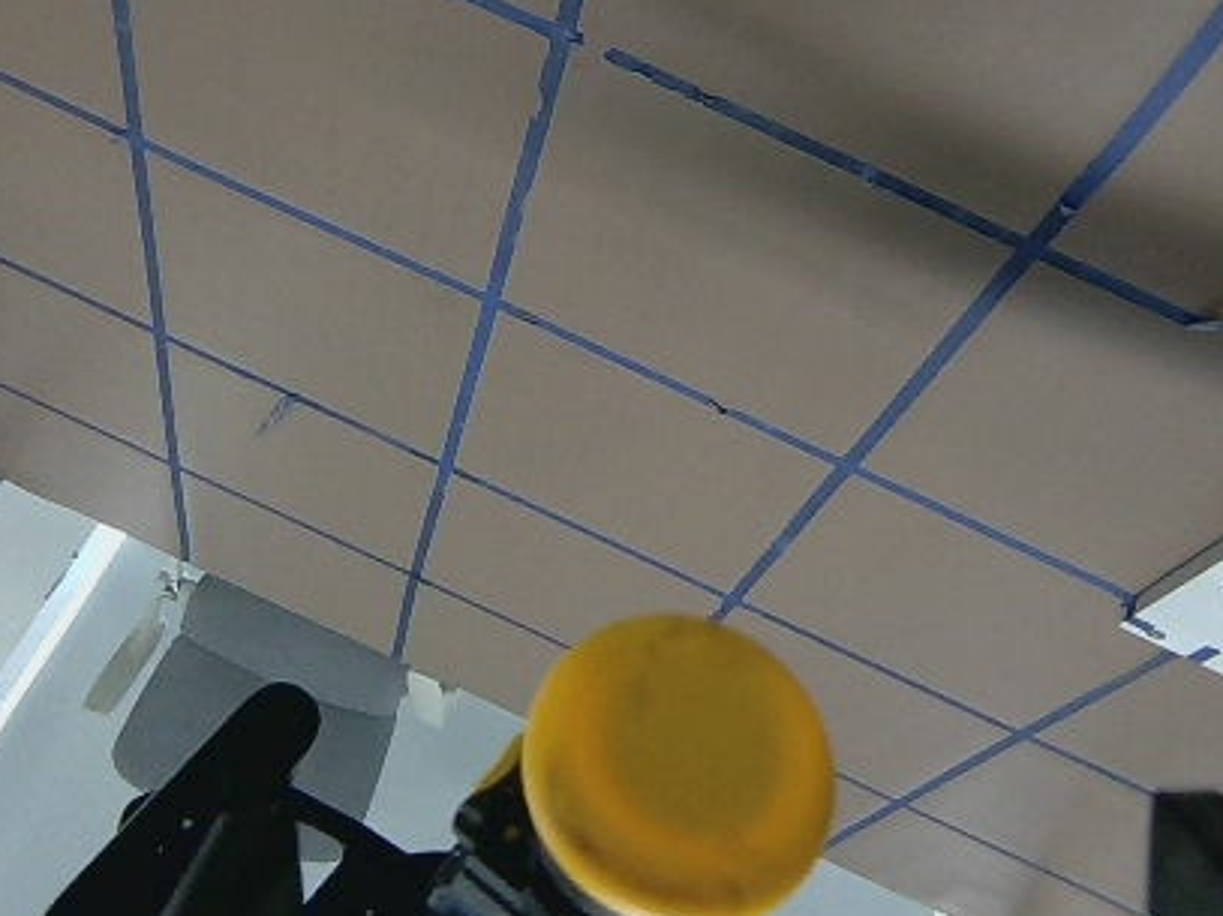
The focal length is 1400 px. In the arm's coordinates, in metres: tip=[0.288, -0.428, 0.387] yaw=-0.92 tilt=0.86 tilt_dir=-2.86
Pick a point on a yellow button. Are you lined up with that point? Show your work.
Yellow button: pixel (677, 764)
Spot straight below the gripper: above the image
Error right in the image ≈ -0.001 m
Error up in the image ≈ 0.046 m (as if seen from straight overhead; perspective puts the point's pixel below the landing spot)
Image right, in the arm's axes = (cos(yaw), sin(yaw)) = (cos(-0.92), sin(-0.92)) = (0.606, -0.796)
Image up, in the arm's axes = (-sin(yaw), cos(yaw)) = (0.796, 0.606)
Move = error right × image right + error up × image up = -0.001 × (0.606, -0.796) + 0.046 × (0.796, 0.606) = (0.036, 0.029) m
New position = tip + move = (0.288, -0.428) + (0.036, 0.029) = (0.324, -0.399) m
Length of the move = √(0.036² + 0.029²) = 0.046 m
Lined up (within 0.02 m)? 0.046 ≥ 0.02, so no
